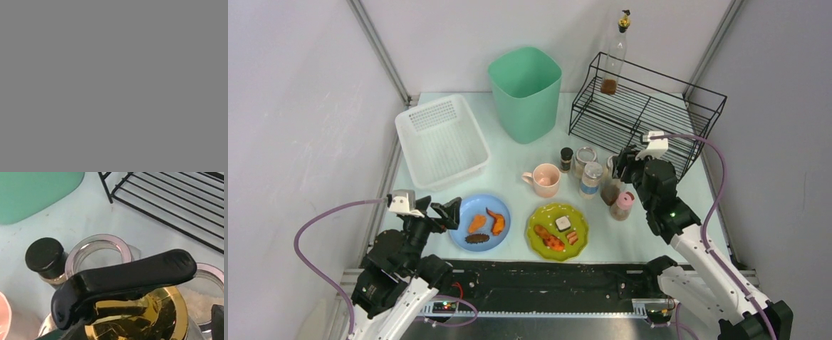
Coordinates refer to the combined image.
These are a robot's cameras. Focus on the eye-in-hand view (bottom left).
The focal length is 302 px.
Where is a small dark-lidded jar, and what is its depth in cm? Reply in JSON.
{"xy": [45, 257], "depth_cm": 30.8}
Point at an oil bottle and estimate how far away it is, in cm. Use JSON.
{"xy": [137, 332], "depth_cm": 11.7}
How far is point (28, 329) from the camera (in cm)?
33.6
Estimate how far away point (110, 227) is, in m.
0.442
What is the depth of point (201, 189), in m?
0.448
